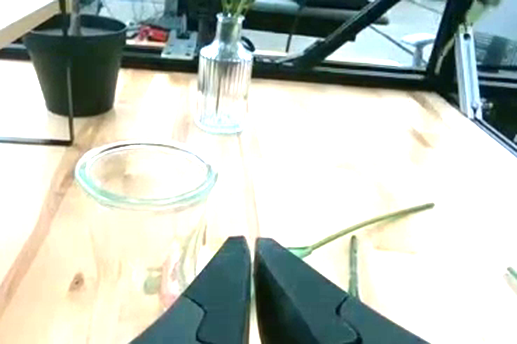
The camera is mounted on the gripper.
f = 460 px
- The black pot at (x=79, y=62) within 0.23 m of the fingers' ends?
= no
